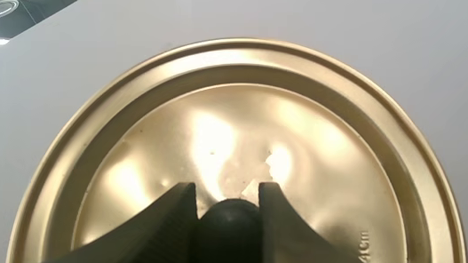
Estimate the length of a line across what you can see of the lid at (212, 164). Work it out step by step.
True size ≈ 16.0 cm
Edge pixels: (51, 145), (451, 194)
Size in pixels = sqrt((451 - 51)^2 + (194 - 145)^2) = 403 px
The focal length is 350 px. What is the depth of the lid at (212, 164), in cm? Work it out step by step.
Distance from the camera = focal length * true size / size in pixels = 350 * 16.0 / 403 = 13.9 cm
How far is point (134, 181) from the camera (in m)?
0.146
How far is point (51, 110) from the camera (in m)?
0.225
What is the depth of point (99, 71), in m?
0.232
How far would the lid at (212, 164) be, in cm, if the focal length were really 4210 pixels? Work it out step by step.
Distance from the camera = focal length * true size / size in pixels = 4210 * 16.0 / 403 = 167.1 cm
